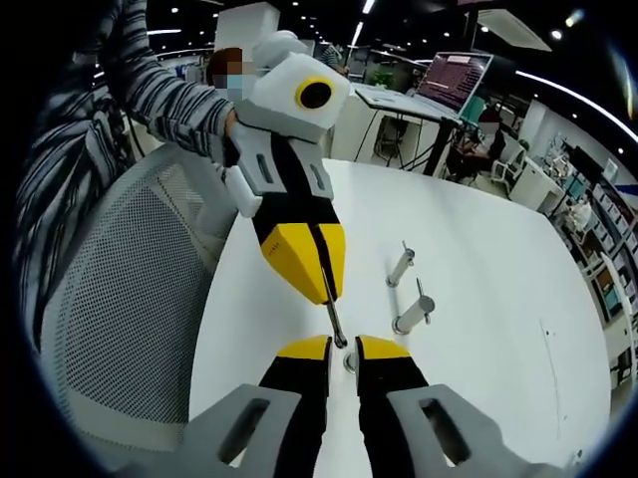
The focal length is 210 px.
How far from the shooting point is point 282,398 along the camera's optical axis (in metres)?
0.051

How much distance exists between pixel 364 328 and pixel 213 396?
0.615 ft

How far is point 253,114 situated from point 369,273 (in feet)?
0.771

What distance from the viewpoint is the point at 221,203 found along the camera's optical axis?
31.2 centimetres

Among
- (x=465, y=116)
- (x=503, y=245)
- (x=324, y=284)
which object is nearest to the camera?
(x=324, y=284)

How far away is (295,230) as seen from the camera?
0.113 meters

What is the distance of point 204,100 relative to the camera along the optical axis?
150 millimetres

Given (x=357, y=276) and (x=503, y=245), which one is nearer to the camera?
(x=357, y=276)

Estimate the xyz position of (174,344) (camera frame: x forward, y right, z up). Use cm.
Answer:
(18.2, -19.0, -12.2)

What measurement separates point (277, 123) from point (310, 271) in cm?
10.8

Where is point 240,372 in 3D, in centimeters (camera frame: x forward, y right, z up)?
(17.4, -9.4, -13.4)

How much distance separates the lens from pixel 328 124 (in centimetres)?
15.3

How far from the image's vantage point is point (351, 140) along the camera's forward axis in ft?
5.975

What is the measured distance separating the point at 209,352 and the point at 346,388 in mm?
151

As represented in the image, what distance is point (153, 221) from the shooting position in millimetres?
194

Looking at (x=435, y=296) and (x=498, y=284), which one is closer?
(x=435, y=296)

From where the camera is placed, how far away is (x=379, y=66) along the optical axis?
3.033 meters

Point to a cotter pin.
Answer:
(335, 321)
